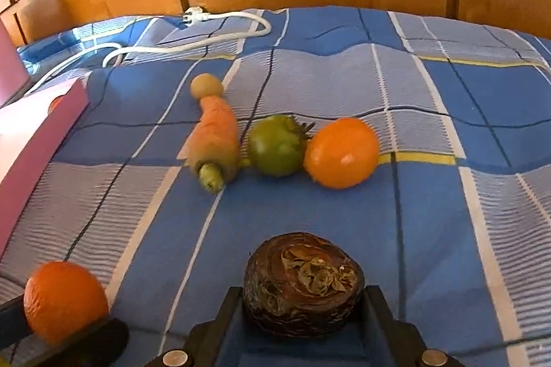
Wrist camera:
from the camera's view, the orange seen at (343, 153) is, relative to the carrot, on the right.
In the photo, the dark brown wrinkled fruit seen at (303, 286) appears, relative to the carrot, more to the right.
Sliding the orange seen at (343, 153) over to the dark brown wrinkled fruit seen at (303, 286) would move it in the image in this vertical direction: down.
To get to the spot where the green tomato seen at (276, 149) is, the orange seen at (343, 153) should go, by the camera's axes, 3.2 centimeters to the left, 0.3 centimeters up and 0.6 centimeters forward.
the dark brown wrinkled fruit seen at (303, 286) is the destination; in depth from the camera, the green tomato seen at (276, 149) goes closer
